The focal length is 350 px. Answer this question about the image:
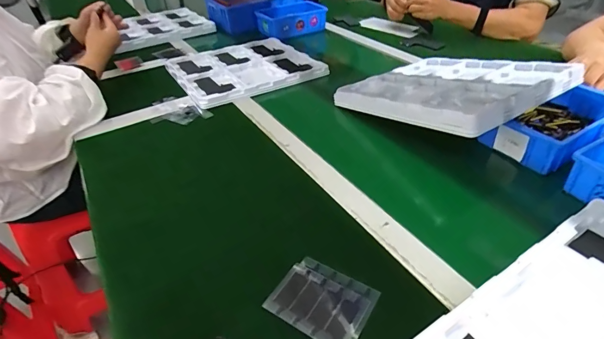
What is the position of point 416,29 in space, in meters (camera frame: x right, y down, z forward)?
(0.349, -0.425, 1.077)

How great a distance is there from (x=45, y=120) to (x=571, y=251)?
863 mm

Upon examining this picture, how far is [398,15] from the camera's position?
3.605 ft

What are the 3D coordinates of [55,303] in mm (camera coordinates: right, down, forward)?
(-772, 419, 1110)

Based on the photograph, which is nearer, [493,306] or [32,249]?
[493,306]

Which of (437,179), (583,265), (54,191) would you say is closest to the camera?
(583,265)

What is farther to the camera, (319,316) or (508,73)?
(508,73)

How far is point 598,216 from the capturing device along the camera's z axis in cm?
38.5

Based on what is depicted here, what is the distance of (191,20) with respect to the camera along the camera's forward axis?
1.35m

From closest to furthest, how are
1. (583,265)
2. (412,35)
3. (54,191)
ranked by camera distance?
(583,265)
(54,191)
(412,35)

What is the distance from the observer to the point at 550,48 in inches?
34.09

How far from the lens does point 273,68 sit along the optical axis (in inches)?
35.17

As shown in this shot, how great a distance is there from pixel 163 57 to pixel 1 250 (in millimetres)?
755

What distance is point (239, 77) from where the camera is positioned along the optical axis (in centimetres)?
82.7

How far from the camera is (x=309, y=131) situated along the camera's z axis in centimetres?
104.7

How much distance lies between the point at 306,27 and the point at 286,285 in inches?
36.04

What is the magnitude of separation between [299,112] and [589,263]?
28.38 inches

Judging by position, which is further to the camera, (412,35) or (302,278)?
(412,35)

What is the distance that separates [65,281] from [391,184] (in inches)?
41.22

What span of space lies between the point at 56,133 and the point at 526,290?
2.493 feet

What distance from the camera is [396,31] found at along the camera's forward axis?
111.5 centimetres

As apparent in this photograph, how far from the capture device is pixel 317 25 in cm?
111.6

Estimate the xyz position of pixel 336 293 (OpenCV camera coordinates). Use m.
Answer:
(0.036, 0.130, 0.374)
